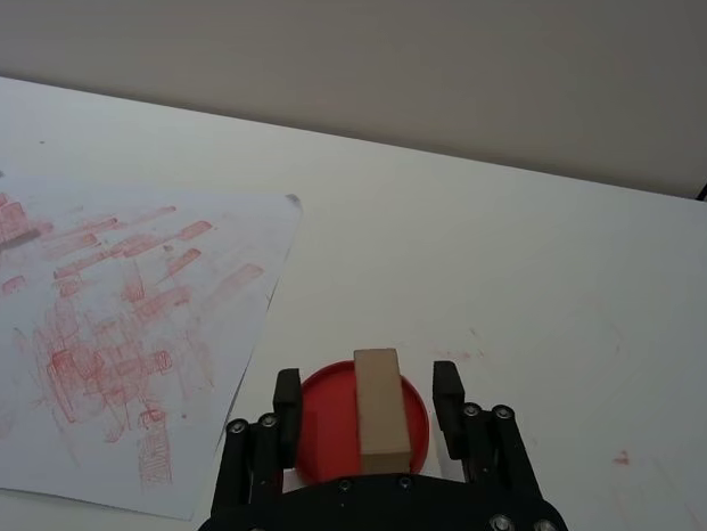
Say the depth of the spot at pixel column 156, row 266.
~26.7 cm
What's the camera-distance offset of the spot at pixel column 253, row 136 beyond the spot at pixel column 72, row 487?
~17.8 cm
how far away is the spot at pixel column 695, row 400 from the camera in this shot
~21.3 cm
